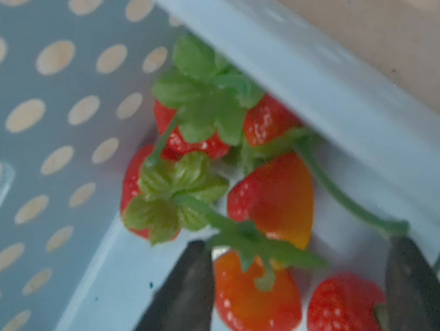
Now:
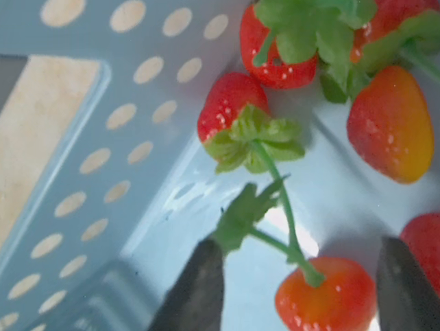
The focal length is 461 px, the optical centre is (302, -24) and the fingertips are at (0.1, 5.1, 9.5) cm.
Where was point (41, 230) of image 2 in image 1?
out of view
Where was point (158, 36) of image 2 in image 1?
[64, 126]
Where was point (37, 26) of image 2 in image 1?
out of view
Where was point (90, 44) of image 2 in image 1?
out of view
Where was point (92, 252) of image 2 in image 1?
out of view
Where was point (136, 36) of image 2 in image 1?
[38, 131]
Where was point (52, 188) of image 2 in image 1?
out of view
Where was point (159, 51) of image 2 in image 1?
[67, 141]
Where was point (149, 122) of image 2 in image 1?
[66, 208]
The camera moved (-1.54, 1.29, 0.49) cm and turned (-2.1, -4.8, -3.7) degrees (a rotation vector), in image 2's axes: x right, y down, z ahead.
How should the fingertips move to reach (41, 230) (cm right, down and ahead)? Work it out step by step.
In image 1: out of view, so can't triangulate
Estimated depth ≈ 12.1 cm
Right of the camera ≈ -6.9 cm
Down from the camera ≈ 6.2 cm
From the fingertips = (right, down, depth) - fingertips = (-6.9, 6.2, 12.1) - (0.1, 5.1, 9.5) = (-7.0, 1.1, 2.6) cm
Would the fingertips close on that exact spot? no
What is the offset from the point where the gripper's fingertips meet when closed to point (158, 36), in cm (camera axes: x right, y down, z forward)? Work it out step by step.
In image 1: (64, 126)
Lens distortion: small
Corrected for the turn = (64, 126) rotated by (2.1, 4.8, 3.7) degrees = (105, 89)
Shift in x = 105 - 158 = -53 px
Pixels from centre = 105 - 302 = -197 px
Depth = (focal length * move right - pixels from centre * move ahead) / shift = (461 * (-1.54) - (-197) * 0.49) / (-53) = (-709.94 - (-96.53)) / (-53) = -613.41 / (-53) = 11.6 cm
Right of the camera = (x - centre x) * depth / focal length = (158 - 302) * 11.6 / 461 = -3.6 cm
Down from the camera = (y - centre y) * depth / focal length = (36 - (-24)) * 11.6 / 461 = 1.5 cm
From the fingertips = (right, down, depth) - fingertips = (-3.6, 1.5, 11.6) - (0.1, 5.1, 9.5) = (-3.7, -3.6, 2.1) cm
Would the fingertips close on that exact spot? no
